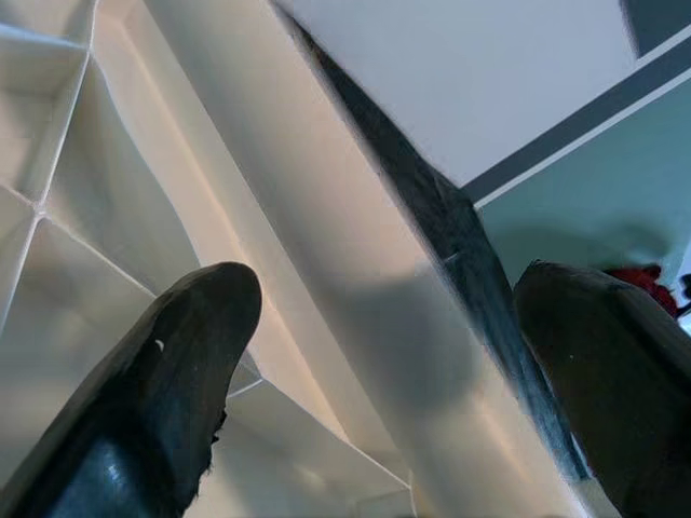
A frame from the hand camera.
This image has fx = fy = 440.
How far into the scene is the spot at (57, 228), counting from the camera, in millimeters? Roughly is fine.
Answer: Approx. 129 millimetres.
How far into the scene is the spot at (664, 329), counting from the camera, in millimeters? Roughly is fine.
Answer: Approx. 66 millimetres.
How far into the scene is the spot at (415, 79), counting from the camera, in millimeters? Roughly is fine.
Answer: Approx. 660 millimetres.
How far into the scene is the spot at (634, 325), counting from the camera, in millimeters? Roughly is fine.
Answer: Approx. 68 millimetres.
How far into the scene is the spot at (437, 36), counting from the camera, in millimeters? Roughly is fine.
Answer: Approx. 614 millimetres.
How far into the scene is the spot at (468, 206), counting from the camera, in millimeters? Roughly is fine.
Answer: Approx. 776 millimetres.
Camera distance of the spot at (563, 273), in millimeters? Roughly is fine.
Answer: Approx. 88 millimetres.
